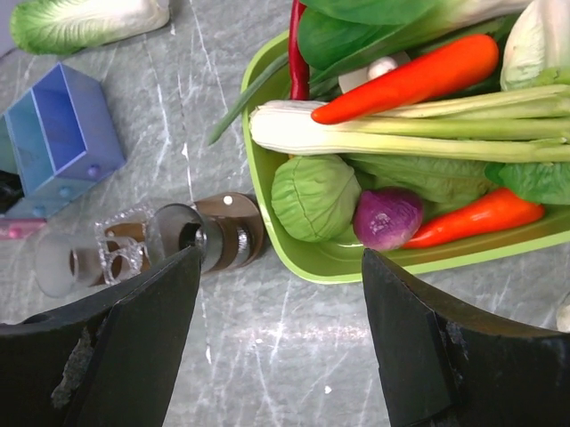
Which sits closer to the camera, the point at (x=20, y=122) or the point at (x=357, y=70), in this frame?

point at (x=357, y=70)

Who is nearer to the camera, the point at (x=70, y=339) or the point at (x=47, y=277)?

point at (x=70, y=339)

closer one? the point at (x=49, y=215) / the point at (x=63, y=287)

point at (x=63, y=287)

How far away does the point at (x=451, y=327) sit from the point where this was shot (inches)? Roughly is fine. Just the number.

3

